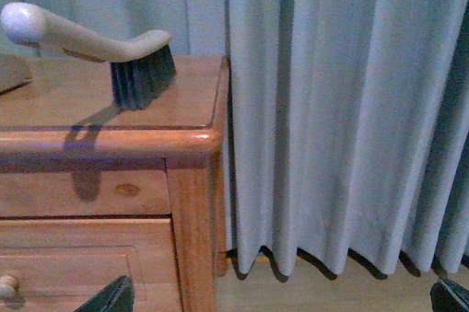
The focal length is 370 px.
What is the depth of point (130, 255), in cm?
40.5
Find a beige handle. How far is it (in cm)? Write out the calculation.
Position in the image: (5, 288)
Opposite edges: (4, 275), (4, 298)
Size in pixels = 298 - 275 = 23 px
Physical size ≈ 2.7 cm
Depth = focal length * physical size / size in pixels = 370 * 2.7 / 23 = 43.4 cm
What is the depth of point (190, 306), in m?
0.44
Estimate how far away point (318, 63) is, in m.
0.69
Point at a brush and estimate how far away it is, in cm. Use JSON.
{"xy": [142, 61], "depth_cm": 41.0}
